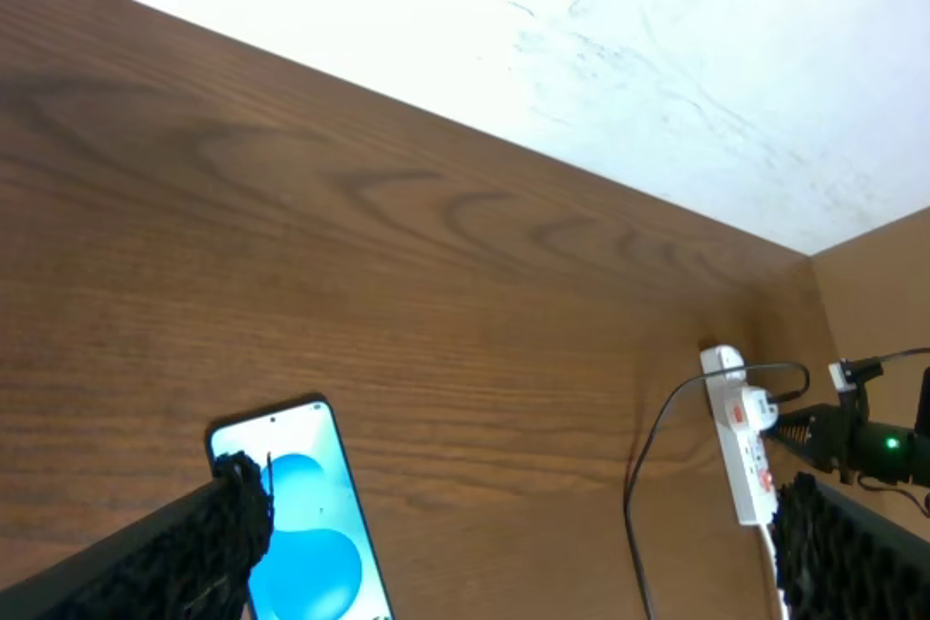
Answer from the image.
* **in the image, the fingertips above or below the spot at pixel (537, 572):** above
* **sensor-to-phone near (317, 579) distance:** 32.9 centimeters
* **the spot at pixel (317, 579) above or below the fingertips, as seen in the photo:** below
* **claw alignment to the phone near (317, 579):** 12.3 centimeters to the left, then 21.5 centimeters down
